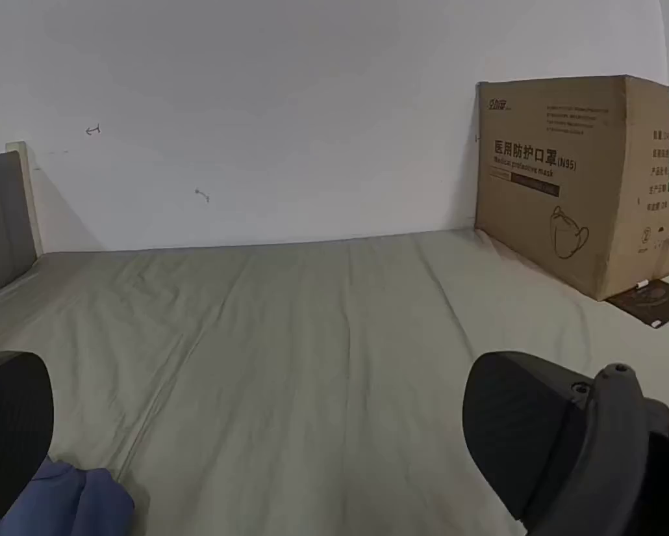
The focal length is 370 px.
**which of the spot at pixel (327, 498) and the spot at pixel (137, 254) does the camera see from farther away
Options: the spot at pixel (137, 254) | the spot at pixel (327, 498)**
the spot at pixel (137, 254)

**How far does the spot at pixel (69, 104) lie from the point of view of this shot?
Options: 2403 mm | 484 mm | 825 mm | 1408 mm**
825 mm

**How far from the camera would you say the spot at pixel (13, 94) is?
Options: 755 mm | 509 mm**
755 mm

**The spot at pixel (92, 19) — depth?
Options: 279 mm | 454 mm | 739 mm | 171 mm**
739 mm

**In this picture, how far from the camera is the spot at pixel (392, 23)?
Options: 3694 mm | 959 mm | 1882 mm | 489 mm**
959 mm

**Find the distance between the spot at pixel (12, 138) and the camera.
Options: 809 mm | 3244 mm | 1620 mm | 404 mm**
809 mm

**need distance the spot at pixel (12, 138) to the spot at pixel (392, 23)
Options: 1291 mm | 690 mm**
1291 mm

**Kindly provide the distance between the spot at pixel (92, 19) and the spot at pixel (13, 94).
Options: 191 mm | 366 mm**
366 mm

